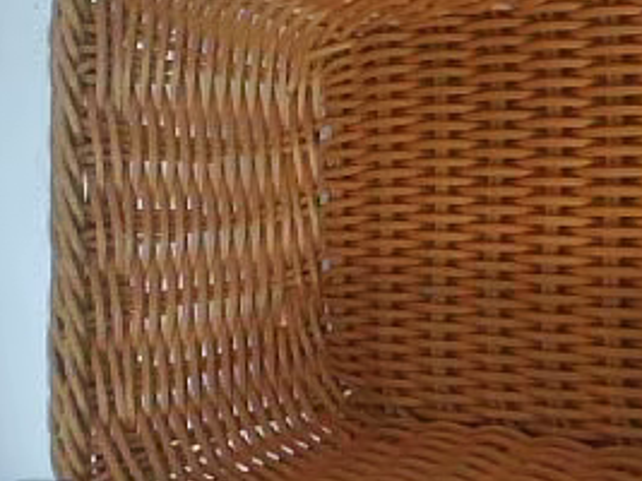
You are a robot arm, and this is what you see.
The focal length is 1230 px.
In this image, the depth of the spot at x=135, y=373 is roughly 37.6 cm.
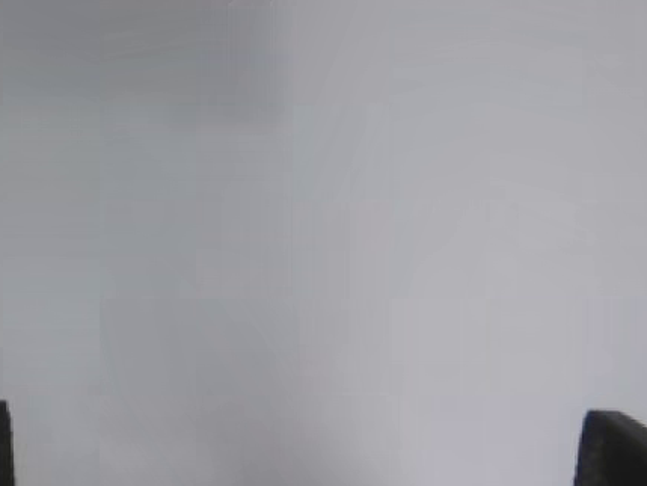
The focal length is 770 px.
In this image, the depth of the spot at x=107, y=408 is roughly 27.7 cm.
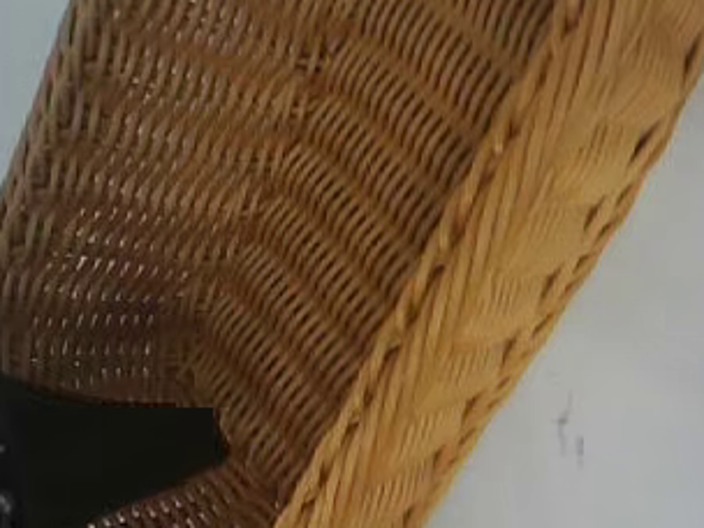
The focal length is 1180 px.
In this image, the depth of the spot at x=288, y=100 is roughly 39.7 cm.
